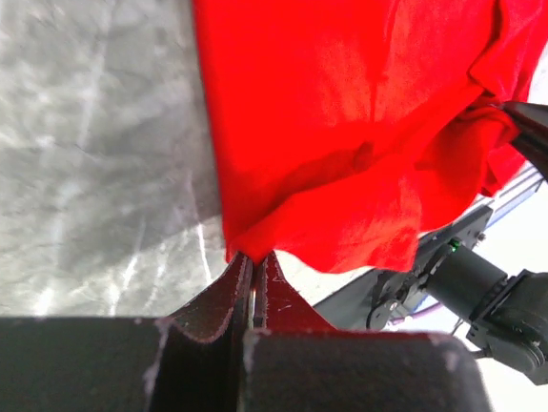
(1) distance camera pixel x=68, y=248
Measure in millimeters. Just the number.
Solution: 130
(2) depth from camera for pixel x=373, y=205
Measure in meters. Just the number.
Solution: 0.173
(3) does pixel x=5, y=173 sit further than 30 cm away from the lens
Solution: No
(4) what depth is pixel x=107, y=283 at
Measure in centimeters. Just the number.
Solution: 14.9
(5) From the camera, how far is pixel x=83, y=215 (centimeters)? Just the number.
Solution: 12.7
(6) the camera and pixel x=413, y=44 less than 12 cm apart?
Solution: No
